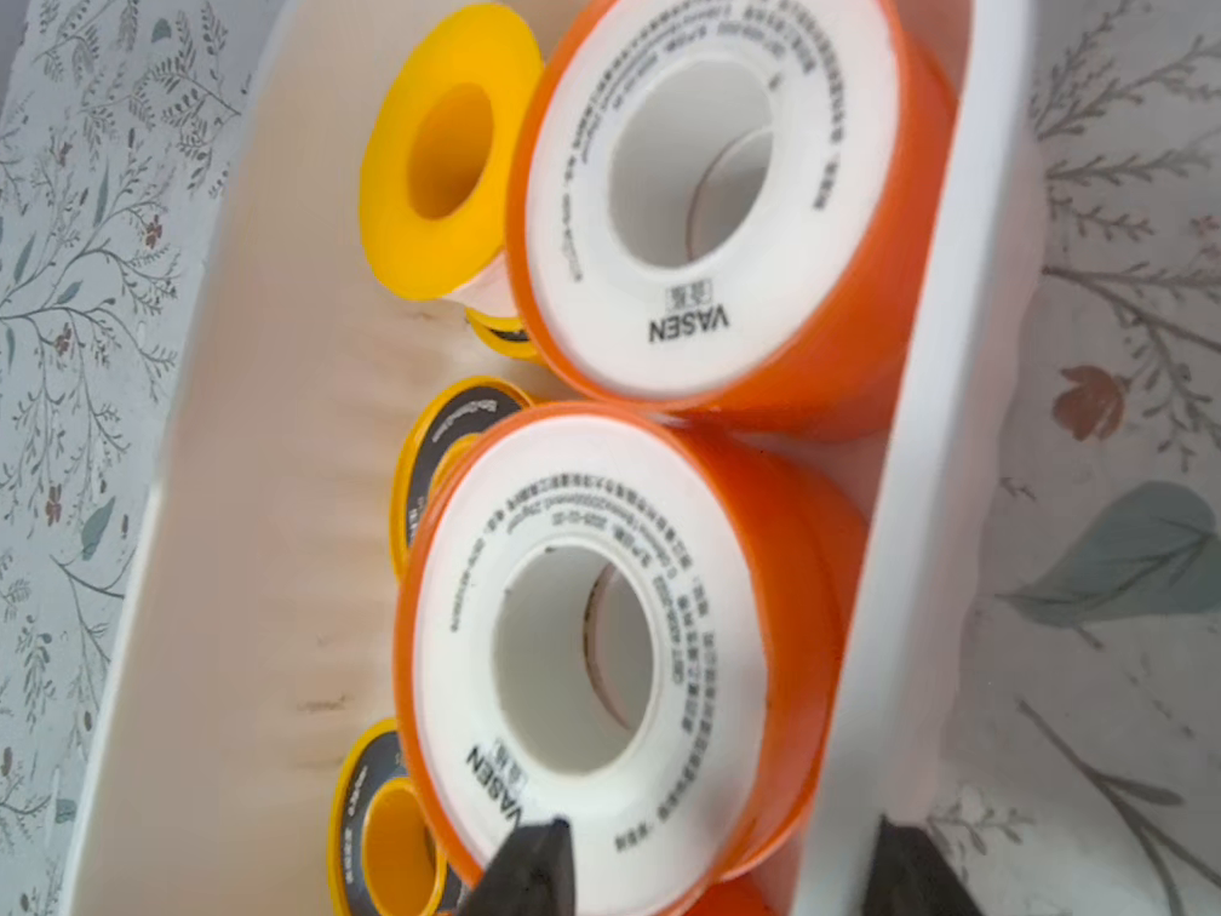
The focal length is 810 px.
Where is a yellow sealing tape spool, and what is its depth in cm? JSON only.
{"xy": [436, 169], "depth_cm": 17.5}
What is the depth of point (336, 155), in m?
0.182
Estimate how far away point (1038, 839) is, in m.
0.130
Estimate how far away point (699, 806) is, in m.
0.107
